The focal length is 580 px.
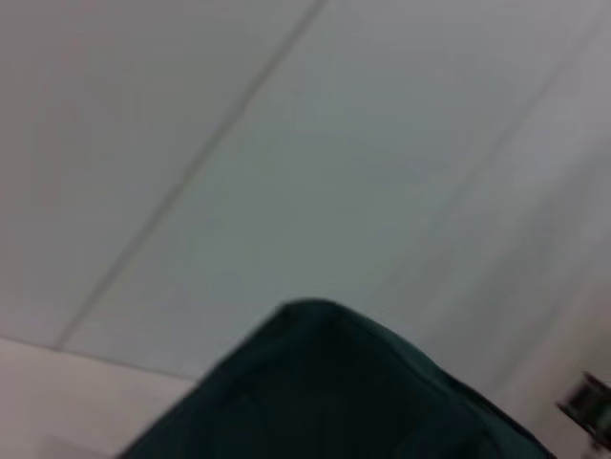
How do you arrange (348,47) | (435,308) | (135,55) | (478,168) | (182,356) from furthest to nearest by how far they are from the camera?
(435,308), (478,168), (182,356), (348,47), (135,55)

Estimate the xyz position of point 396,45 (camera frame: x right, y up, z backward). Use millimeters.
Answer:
(89, 170, -534)

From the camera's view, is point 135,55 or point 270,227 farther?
point 270,227

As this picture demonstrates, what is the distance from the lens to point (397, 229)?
0.69 m

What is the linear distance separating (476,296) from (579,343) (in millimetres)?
704

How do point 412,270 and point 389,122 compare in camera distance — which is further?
point 412,270

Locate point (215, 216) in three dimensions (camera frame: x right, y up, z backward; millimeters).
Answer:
(-74, 14, -507)

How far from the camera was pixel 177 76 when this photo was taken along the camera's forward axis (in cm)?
41.7

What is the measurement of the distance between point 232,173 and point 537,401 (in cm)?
131.4

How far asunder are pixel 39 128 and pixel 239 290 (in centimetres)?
25.7

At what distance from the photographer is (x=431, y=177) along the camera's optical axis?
26.86 inches

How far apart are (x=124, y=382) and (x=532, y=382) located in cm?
114.0

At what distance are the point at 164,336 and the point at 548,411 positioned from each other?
142.2cm

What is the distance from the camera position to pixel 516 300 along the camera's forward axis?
105.5 cm

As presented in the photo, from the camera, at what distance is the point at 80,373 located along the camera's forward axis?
18.87 inches

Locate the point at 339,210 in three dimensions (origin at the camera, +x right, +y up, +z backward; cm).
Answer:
(4.2, 2.2, -60.8)

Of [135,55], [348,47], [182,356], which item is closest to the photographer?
[135,55]

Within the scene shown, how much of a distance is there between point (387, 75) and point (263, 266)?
219mm

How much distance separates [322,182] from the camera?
568mm

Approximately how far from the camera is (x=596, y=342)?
5.144ft

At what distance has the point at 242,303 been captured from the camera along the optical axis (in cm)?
59.0

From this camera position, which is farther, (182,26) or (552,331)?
(552,331)

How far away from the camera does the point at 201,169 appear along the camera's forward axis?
0.47 metres
